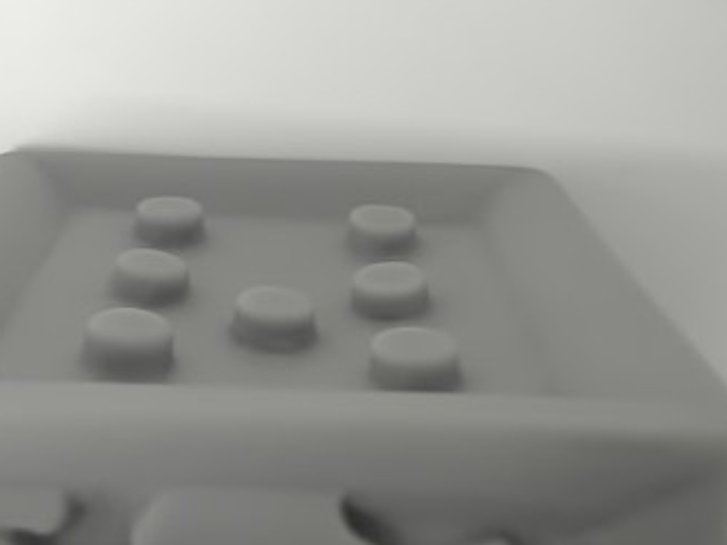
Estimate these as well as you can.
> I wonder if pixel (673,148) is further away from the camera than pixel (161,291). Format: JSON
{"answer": true}
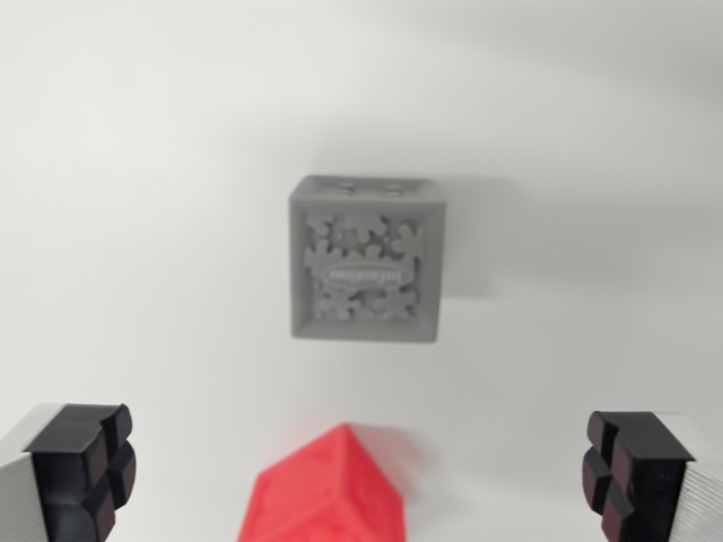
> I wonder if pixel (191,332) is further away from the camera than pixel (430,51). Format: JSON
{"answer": true}
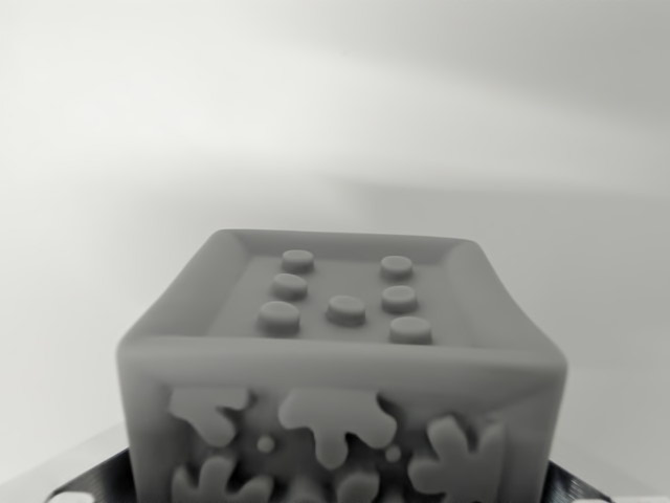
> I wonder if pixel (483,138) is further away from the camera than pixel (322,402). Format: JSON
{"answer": true}
